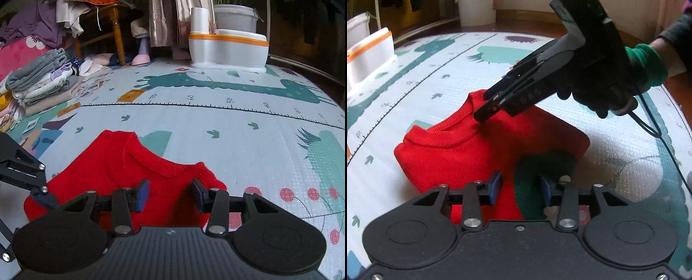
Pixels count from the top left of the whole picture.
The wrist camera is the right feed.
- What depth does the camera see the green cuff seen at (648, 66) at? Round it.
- approximately 0.14 m
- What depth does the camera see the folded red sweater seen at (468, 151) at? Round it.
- approximately 0.18 m
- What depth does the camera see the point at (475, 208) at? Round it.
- approximately 0.07 m
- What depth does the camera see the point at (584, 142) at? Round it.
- approximately 0.19 m
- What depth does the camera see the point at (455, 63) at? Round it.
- approximately 0.42 m
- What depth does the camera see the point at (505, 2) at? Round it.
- approximately 0.98 m
